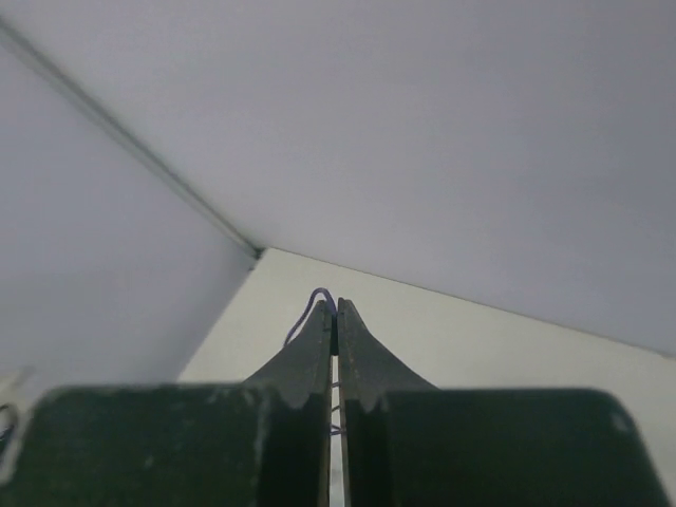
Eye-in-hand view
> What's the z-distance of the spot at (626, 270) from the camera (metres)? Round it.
I'd say 0.34m.
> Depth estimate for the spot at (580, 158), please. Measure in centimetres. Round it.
I'd say 27cm.
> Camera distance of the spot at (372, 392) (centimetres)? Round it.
Around 7cm.
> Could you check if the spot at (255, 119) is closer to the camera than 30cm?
No
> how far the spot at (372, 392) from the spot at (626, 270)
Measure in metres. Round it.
I'd say 0.36m.
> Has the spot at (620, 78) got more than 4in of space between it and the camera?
Yes
